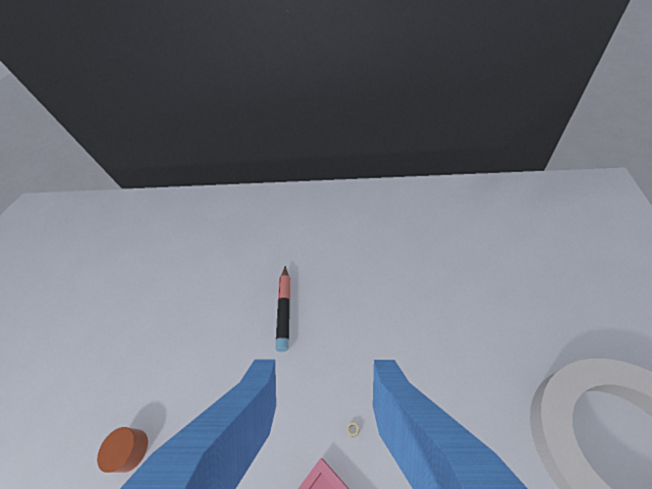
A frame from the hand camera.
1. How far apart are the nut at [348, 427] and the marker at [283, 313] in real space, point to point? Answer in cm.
12.6cm
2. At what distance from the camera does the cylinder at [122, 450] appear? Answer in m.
0.265m
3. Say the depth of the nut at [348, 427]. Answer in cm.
25.9cm
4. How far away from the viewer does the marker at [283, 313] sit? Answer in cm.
32.6cm
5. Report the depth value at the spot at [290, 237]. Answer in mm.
408mm
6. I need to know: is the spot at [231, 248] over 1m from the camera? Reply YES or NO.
NO
